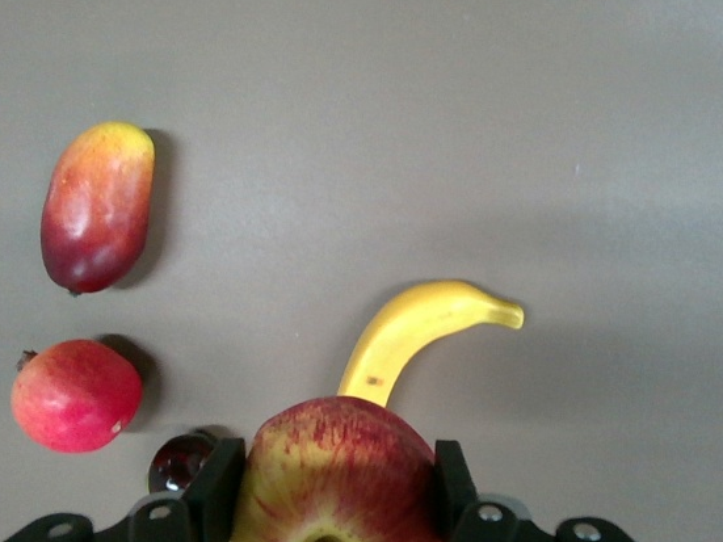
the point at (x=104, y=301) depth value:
0.391m.
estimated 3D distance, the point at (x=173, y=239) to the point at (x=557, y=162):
0.282m.
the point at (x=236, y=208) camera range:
0.375m.
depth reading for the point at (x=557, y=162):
0.351m.
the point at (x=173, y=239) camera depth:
0.382m.
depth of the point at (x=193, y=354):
0.388m.
